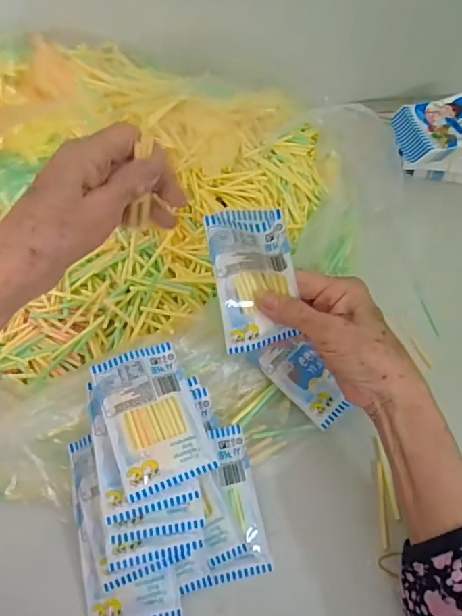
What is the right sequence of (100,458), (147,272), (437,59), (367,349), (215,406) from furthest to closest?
(437,59), (147,272), (215,406), (100,458), (367,349)

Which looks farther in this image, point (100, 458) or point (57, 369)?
point (57, 369)

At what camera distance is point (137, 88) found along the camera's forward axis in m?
0.535

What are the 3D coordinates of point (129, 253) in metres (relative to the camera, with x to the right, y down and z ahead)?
(-0.099, -0.053, 0.462)

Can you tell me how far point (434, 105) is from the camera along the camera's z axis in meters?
0.515

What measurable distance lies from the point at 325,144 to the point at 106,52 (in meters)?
0.276

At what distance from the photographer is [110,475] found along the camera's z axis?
1.083ft

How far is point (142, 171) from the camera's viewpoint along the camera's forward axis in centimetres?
30.0

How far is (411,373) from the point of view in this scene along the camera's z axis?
30.8 cm

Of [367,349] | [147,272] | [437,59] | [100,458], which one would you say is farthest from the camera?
[437,59]

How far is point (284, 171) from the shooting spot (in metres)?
0.511

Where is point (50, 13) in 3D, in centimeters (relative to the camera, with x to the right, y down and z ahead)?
(-21.0, -34.4, 55.6)

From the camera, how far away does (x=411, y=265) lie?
0.462m

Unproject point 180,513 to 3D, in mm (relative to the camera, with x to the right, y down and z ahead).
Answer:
(-35, 142, 329)

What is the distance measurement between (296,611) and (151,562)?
106 mm

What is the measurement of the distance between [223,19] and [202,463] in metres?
0.575

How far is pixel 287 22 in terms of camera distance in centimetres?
62.9

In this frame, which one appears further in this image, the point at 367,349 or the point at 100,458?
the point at 100,458

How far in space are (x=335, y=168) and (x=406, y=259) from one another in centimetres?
13.3

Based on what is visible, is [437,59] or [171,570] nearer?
[171,570]

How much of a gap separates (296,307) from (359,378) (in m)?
0.064

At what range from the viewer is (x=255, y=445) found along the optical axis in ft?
1.252

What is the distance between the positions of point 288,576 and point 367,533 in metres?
0.066
